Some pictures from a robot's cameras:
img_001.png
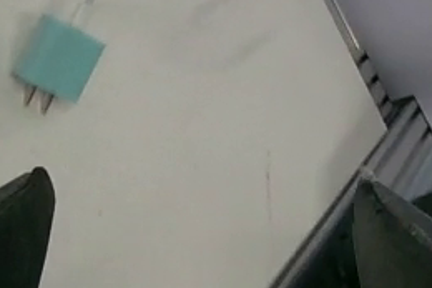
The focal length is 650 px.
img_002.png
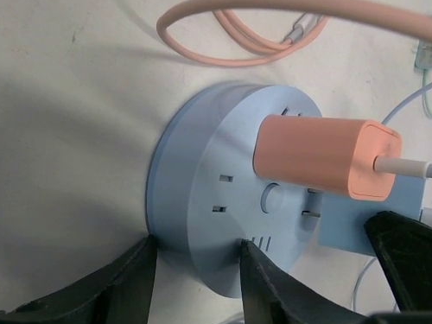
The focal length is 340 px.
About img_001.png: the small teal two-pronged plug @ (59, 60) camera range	0.421 m.
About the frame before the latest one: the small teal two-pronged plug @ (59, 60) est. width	0.050 m.
